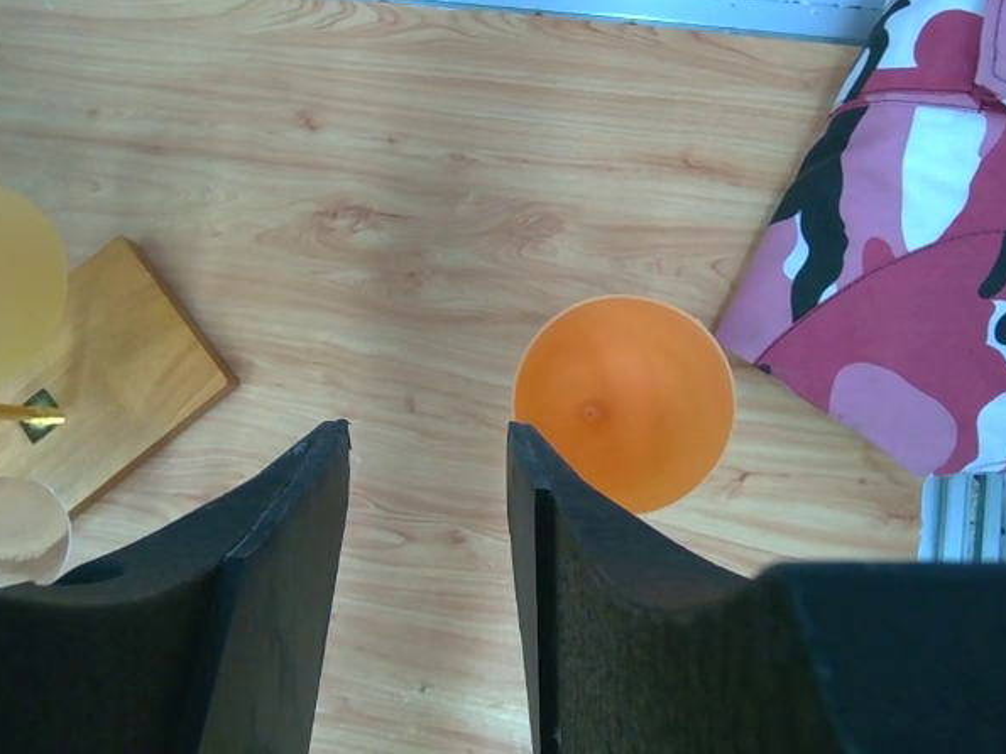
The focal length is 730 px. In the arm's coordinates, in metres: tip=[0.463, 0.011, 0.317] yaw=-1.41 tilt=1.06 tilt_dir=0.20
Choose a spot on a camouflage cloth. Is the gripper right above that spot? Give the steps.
Camouflage cloth: at (922, 296)
Spot straight below the gripper: (481, 470)
Error right in the image: about 0.229 m
Error up in the image: about 0.085 m
Image right, in the arm's axes = (cos(yaw), sin(yaw)) = (cos(-1.41), sin(-1.41)) = (0.160, -0.987)
Image up, in the arm's axes = (-sin(yaw), cos(yaw)) = (0.987, 0.160)
Move = error right * image right + error up * image up = 0.229 * (0.160, -0.987) + 0.085 * (0.987, 0.160) = (0.121, -0.212) m
Target = tip + move = (0.463, 0.011) + (0.121, -0.212) = (0.584, -0.201) m
Length of the move = sqrt(0.121^2 + (-0.212)^2) = 0.244 m
Lined up (within 0.02 m)? 0.244 >= 0.02, so no
